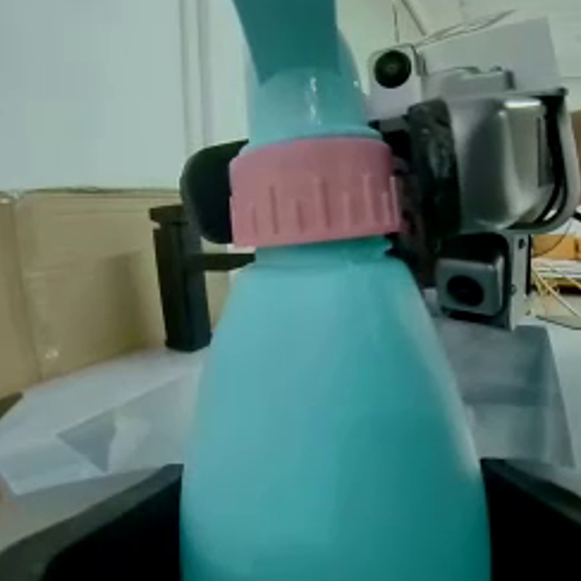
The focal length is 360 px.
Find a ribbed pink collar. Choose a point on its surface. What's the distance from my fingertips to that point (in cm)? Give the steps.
Where the fingertips would meet: at (360, 453), depth ≈ 11.0 cm
Ribbed pink collar: at (314, 194), depth ≈ 7.2 cm
Forward = object depth - fingertip depth = 7.2 - 11.0 = -3.8 cm
Right of the fingertips ≈ -1.2 cm
Down from the fingertips ≈ -7.2 cm
Straight-line distance = √(forward² + right² + down²) = √((-3.8)² + (-1.2)² + (-7.2)²) = 8.2 cm
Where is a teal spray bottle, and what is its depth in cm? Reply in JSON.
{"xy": [333, 496], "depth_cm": 6.3}
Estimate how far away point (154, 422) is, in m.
0.293
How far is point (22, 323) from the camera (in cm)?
31.0
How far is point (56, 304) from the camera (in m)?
0.344
